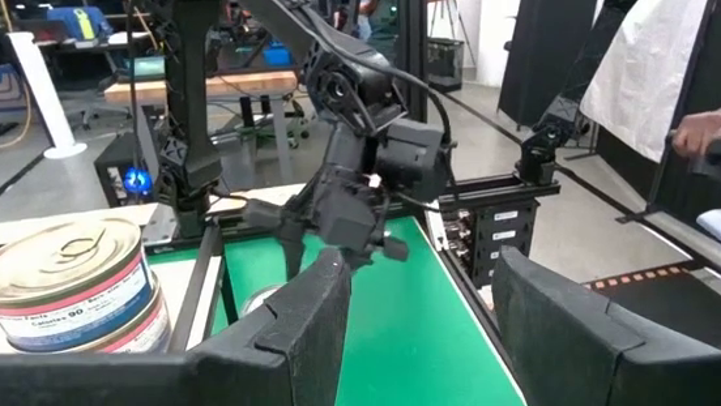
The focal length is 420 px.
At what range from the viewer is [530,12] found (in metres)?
3.094

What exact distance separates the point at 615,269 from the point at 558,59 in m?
1.782

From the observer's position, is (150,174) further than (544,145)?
Yes

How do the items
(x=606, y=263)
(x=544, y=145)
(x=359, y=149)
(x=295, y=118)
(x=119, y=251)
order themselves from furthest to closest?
(x=295, y=118) → (x=606, y=263) → (x=544, y=145) → (x=359, y=149) → (x=119, y=251)

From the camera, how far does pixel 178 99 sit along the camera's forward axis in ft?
1.842

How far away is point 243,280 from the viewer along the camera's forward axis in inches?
23.86

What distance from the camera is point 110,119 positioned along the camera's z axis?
12.938ft

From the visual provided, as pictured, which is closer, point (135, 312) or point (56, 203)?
point (135, 312)

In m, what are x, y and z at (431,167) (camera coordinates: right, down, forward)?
(0.068, -0.034, 0.401)

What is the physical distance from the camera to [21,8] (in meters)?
3.454

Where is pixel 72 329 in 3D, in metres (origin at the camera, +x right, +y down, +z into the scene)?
(-0.163, 0.072, 0.246)

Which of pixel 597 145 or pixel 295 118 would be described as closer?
pixel 597 145

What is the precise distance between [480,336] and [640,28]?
97.71 inches

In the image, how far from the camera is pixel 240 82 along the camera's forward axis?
1809 millimetres

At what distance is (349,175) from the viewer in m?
0.419

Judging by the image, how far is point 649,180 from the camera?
2.351 m

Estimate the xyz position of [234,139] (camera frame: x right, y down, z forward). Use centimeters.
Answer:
(-83.6, -42.8, 285.3)

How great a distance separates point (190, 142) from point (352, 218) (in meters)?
0.317

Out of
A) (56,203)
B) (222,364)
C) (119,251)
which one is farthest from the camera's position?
(56,203)

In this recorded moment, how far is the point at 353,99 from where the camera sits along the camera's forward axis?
1.307ft

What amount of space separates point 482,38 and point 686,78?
2.899m

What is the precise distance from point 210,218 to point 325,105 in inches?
14.53

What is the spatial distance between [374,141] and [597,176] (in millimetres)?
2724
